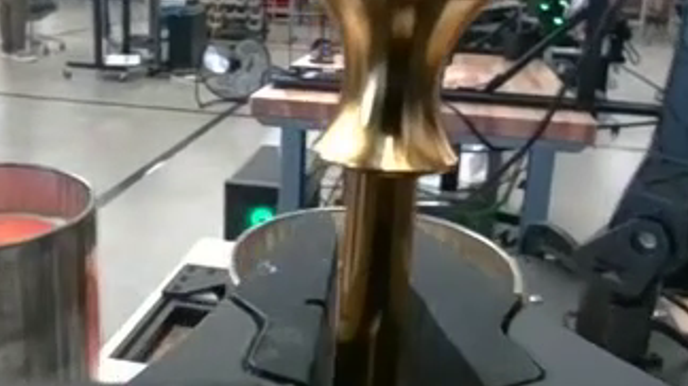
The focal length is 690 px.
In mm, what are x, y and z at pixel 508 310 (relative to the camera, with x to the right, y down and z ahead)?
(17, 12, 75)

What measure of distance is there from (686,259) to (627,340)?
0.083 meters

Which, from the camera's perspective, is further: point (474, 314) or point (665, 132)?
point (665, 132)

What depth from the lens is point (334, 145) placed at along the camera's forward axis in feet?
0.266

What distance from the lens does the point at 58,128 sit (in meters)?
4.159

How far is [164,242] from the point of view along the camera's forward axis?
2753 millimetres

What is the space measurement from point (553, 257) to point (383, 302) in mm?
691

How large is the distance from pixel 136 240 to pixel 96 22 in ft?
10.683

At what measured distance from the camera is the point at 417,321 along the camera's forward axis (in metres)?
0.082

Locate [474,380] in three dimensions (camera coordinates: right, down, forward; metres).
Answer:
(0.012, 0.017, 0.065)

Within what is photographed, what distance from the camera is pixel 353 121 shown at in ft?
0.261

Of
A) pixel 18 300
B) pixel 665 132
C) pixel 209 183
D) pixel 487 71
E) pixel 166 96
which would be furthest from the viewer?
pixel 166 96

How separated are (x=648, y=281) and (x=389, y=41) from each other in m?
0.513

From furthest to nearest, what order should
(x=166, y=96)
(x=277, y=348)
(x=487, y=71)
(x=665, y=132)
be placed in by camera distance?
1. (x=166, y=96)
2. (x=487, y=71)
3. (x=665, y=132)
4. (x=277, y=348)

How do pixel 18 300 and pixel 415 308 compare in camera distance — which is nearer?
pixel 415 308

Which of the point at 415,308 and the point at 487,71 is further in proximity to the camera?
the point at 487,71

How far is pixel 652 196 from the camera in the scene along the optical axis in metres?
0.519

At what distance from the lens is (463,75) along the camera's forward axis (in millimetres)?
1823

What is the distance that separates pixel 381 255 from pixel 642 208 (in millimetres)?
492

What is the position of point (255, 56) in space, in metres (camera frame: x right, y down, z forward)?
(-0.696, -1.075, 5.294)

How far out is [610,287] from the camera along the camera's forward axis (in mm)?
549

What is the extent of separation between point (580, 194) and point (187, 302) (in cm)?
296.0

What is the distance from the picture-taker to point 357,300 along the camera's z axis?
82 mm
